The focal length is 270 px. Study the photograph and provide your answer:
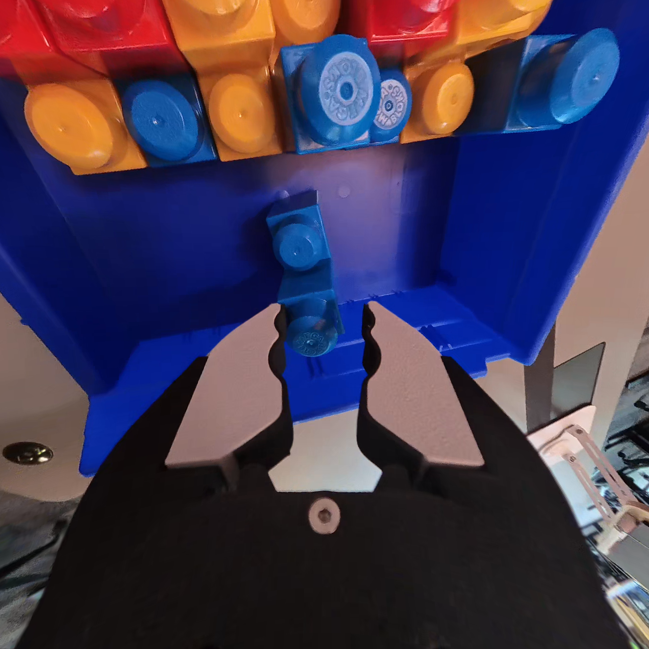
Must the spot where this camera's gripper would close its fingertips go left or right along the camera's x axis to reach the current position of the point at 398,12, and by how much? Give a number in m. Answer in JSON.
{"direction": "right", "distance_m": 0.024}

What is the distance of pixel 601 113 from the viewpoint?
0.119 metres

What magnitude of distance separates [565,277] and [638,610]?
6441 mm

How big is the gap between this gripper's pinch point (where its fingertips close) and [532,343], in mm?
141

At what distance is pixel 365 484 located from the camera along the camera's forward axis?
48.4 cm

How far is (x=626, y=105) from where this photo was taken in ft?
0.366

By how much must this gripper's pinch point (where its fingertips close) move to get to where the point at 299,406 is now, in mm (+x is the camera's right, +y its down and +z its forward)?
(-15, 59, 22)

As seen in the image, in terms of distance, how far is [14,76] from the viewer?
3.79 inches

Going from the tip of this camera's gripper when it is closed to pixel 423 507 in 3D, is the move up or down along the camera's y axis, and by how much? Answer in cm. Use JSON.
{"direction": "down", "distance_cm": 4.3}

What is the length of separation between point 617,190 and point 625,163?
11 millimetres

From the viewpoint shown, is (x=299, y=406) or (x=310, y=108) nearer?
(x=310, y=108)

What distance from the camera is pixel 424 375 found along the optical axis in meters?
0.085

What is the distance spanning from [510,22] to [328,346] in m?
0.145

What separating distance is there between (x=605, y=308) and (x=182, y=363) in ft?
1.655

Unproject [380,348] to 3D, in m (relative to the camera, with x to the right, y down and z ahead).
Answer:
(0.020, 0.009, 0.097)

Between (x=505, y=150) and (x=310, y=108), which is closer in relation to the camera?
(x=310, y=108)

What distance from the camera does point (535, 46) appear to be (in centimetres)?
10.6

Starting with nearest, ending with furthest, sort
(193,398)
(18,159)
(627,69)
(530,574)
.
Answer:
(530,574) < (193,398) < (627,69) < (18,159)

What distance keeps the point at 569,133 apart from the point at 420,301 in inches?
5.26

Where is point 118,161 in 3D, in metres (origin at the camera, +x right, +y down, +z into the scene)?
(-0.092, -0.073, 0.122)

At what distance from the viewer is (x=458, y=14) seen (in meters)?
0.096

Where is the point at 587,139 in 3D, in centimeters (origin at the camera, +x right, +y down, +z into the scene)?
(12.1, -8.5, 12.5)

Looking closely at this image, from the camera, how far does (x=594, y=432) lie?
0.608 m

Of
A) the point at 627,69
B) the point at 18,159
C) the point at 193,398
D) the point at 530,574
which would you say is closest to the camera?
the point at 530,574

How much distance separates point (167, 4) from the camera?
3.12 inches

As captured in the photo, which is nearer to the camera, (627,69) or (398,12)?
(398,12)
